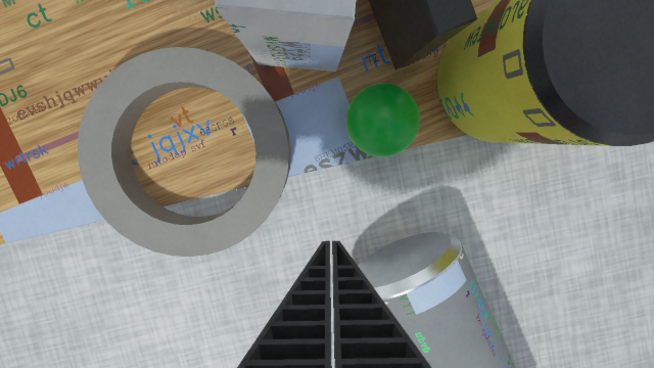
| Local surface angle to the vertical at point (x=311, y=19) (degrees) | 1 |
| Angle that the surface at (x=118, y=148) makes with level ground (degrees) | 90 |
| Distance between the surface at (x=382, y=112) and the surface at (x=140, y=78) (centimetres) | 12.6 |
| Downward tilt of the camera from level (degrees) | 83 |
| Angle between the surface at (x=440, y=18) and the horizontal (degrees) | 0 |
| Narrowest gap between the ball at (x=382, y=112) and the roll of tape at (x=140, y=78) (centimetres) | 3.3 |
